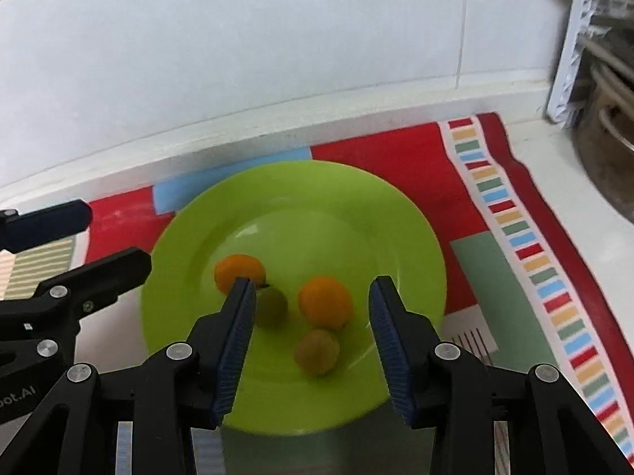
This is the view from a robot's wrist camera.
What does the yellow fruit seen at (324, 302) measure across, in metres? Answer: 0.031
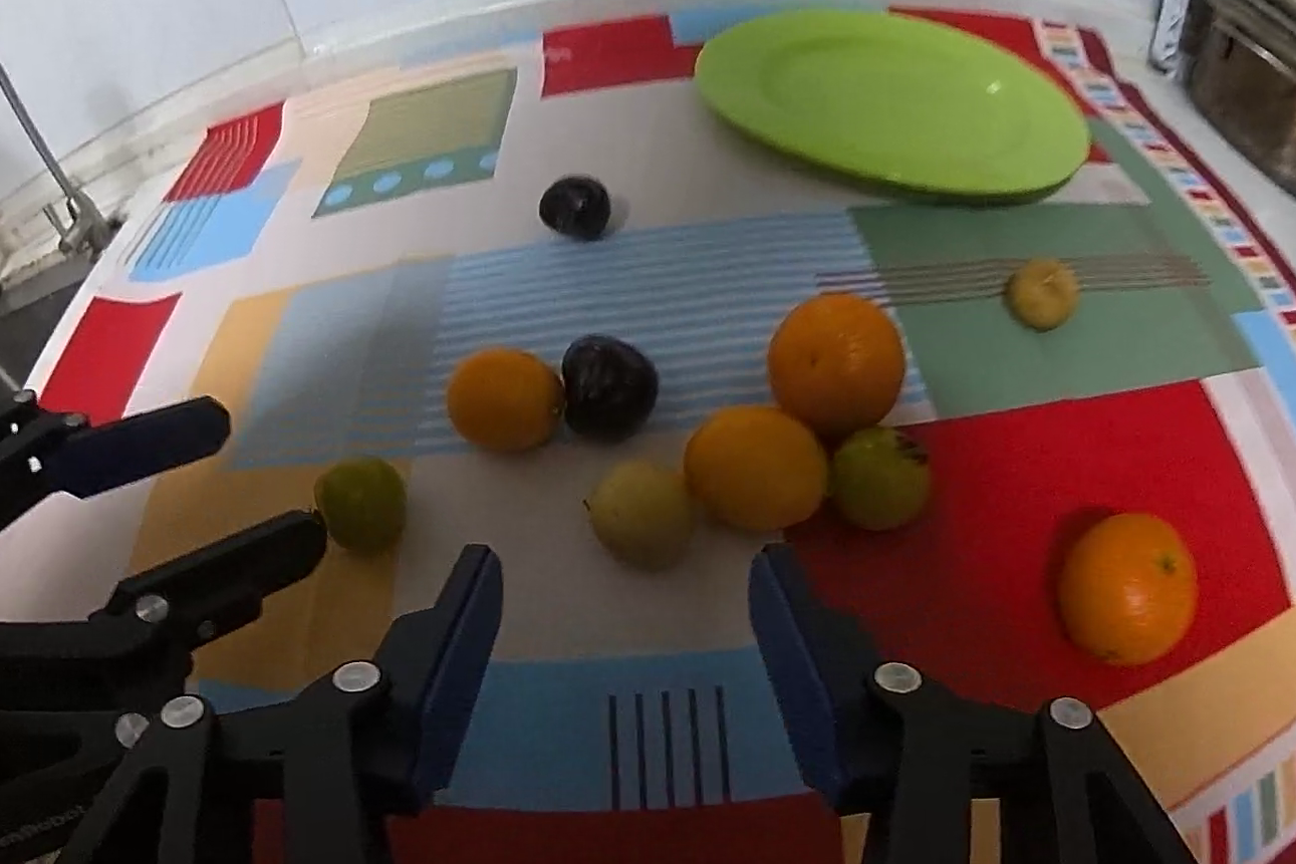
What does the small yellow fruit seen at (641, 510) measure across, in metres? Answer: 0.028
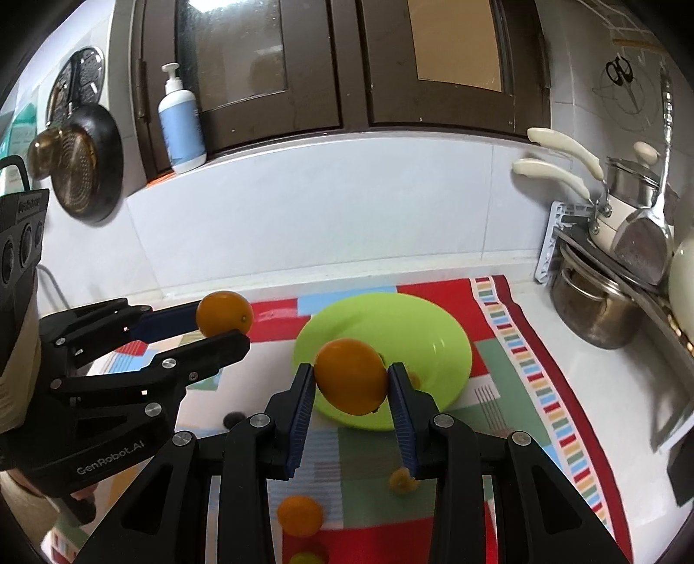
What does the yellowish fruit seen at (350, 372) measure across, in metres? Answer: 0.030
